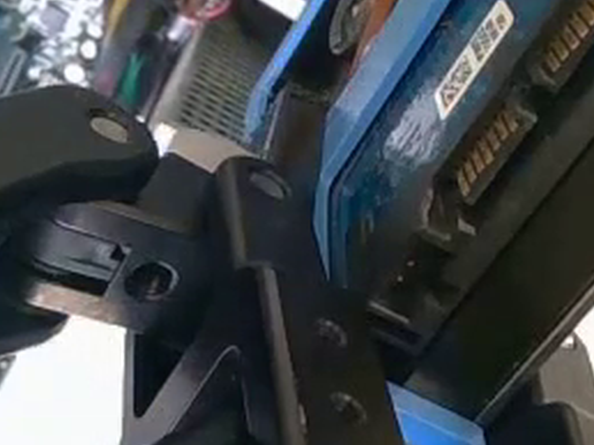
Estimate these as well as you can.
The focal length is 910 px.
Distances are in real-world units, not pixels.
Kindly provide the distance between point column 247, row 432 and point column 139, row 38. Roughly is fine. Answer in a sentence.
Going straight from point column 247, row 432 to point column 139, row 38 covers 0.33 metres.

Give me the range from the camera to point column 139, row 38. Roughly is fine. Answer in a sentence.
From the lens, point column 139, row 38 is about 0.39 metres away.

Point column 224, row 70 is how far from the camera? Roughly is fine. Answer in a sentence.
Along the camera's viewing axis, point column 224, row 70 is 0.36 metres out.

